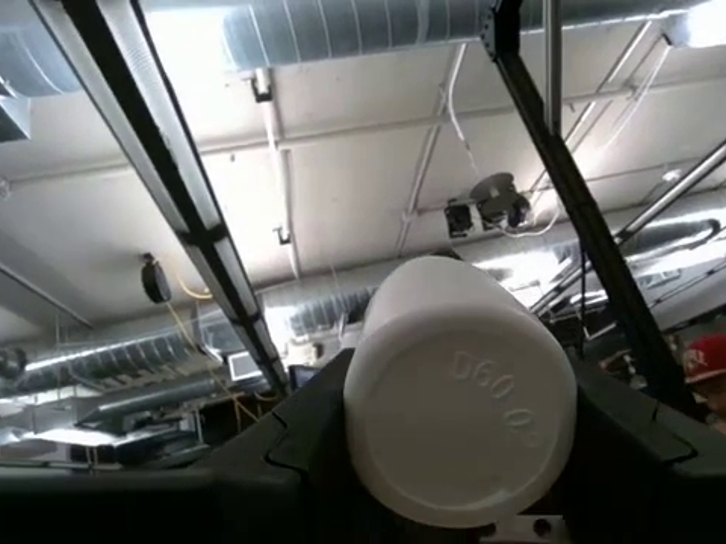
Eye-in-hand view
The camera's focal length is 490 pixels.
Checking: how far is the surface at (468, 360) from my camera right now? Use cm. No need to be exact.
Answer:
~8 cm
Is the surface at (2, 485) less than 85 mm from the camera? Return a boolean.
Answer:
true
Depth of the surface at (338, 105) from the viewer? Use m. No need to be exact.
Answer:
~2.55 m
